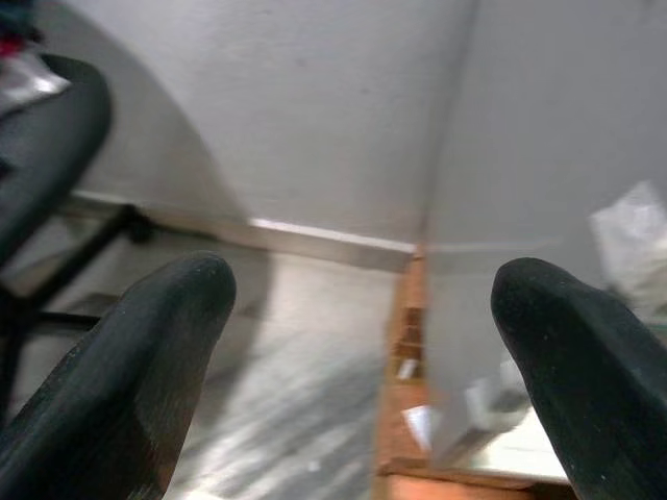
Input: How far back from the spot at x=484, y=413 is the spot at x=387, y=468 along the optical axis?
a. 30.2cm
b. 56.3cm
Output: a.
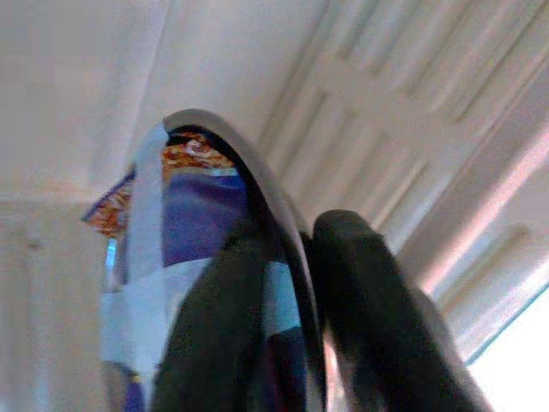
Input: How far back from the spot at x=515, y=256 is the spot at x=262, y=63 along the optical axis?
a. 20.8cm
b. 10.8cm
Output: b.
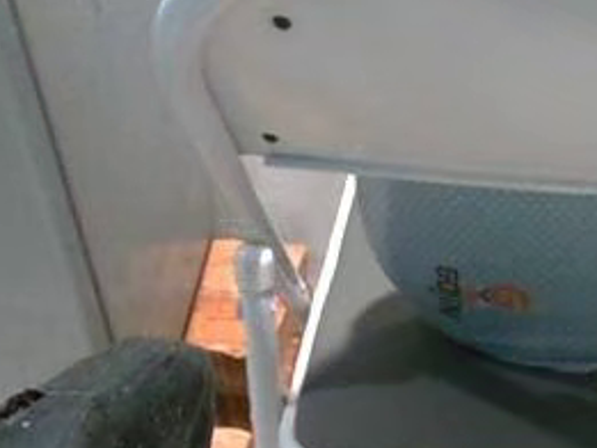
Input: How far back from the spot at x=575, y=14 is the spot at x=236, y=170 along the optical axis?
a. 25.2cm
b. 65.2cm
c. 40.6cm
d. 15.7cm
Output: d.
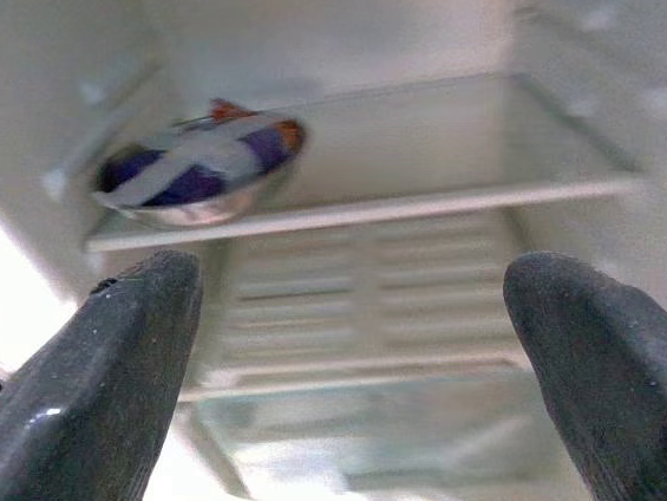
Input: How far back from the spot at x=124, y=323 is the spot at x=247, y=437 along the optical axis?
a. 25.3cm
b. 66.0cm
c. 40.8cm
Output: c.
